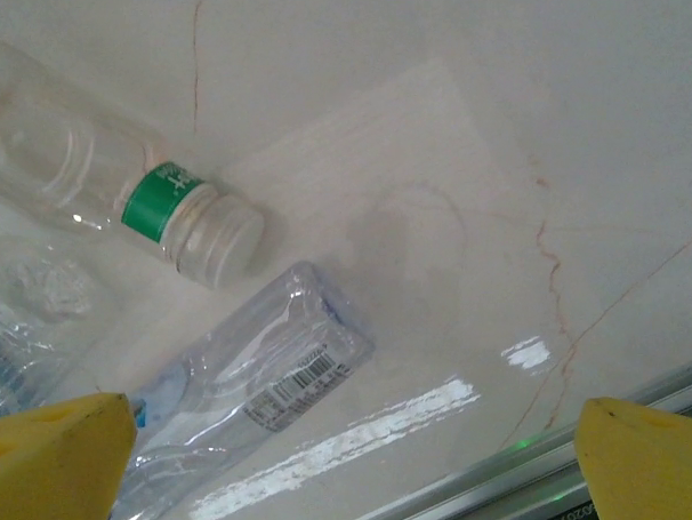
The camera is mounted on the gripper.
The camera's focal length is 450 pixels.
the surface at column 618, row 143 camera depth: 210 mm
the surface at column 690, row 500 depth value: 65 mm
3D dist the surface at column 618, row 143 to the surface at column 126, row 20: 249 mm
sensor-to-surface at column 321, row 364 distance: 175 mm
